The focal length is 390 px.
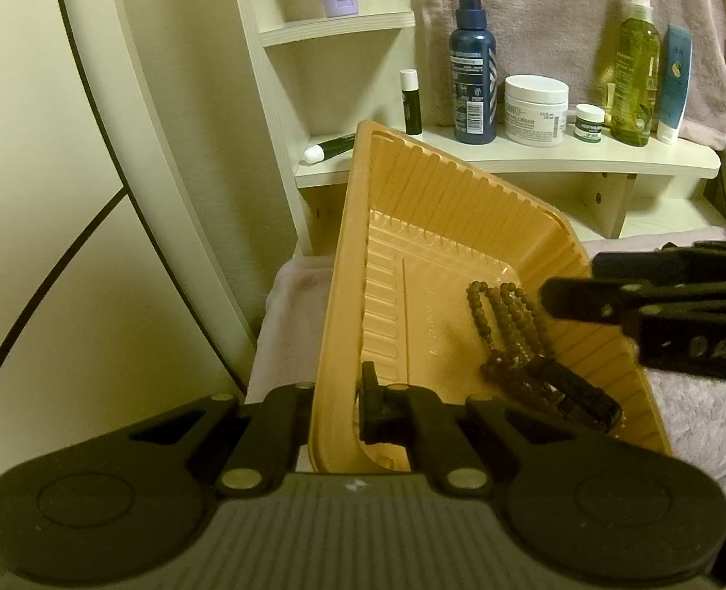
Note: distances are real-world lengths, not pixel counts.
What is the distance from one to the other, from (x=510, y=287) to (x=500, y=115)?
174 mm

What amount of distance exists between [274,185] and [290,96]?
0.14m

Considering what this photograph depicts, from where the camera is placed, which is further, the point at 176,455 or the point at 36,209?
the point at 36,209

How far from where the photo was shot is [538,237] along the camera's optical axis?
32.1 cm

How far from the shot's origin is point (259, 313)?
0.59m

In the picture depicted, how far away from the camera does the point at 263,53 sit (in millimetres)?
244

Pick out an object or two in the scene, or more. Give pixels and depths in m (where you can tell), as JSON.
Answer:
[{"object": "blue spray bottle", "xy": [473, 67], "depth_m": 0.272}, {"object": "white jar", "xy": [535, 110], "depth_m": 0.286}, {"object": "green bottle", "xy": [635, 67], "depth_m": 0.252}, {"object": "pink towel", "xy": [699, 402]}, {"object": "brown bead necklace", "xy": [504, 309]}, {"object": "orange ribbed tray", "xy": [447, 195], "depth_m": 0.301}]

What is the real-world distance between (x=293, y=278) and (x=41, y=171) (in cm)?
26.8

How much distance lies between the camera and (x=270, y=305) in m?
0.35

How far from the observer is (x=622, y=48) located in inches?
9.97

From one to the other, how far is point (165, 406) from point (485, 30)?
543 mm

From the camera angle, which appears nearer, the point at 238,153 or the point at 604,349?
the point at 604,349

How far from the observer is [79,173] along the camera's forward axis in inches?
11.54

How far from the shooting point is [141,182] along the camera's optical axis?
14.70 inches

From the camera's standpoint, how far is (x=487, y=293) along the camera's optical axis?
286 millimetres

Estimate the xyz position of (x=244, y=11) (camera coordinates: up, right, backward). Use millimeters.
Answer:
(207, -86, -217)

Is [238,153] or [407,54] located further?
[238,153]

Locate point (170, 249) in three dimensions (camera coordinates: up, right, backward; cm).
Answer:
(5.6, -24.5, -44.4)
